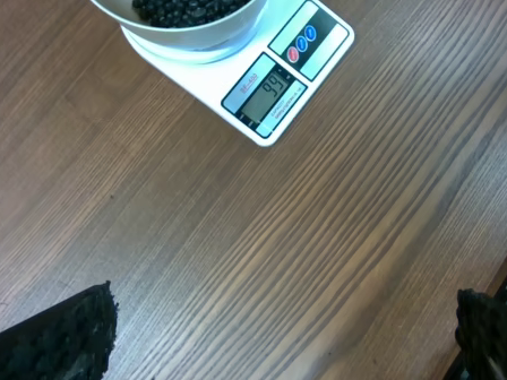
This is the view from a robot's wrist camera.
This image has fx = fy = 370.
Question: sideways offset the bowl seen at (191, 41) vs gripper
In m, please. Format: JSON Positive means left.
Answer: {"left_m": 0.080}

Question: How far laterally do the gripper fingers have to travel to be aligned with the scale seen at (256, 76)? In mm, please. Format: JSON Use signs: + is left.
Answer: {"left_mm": 36}

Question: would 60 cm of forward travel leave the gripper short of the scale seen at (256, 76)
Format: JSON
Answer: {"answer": false}

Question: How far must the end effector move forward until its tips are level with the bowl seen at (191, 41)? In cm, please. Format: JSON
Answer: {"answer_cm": 23.2}

